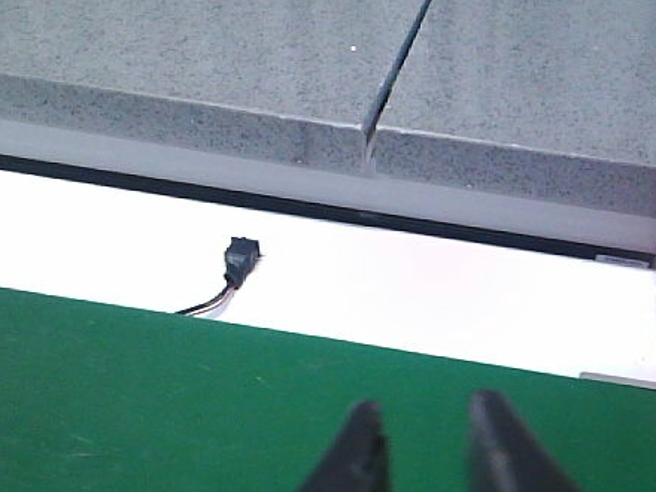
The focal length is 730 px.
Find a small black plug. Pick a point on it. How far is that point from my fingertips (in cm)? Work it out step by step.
Where the fingertips would meet: at (439, 454), depth: about 11.7 cm
Small black plug: at (243, 251), depth: about 51.8 cm
Forward = object depth - fingertip depth = 51.8 - 11.7 = 40.1 cm
Right of the fingertips: about -12.7 cm
Down from the fingertips: about -3.3 cm
Total distance = sqrt(forward^2 + right^2 + down^2) = sqrt(40.1^2 + (-12.7)^2 + (-3.3)^2) = 42.2 cm
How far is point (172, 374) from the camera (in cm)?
36.4
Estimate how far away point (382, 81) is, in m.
0.540
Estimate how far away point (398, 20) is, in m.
0.619
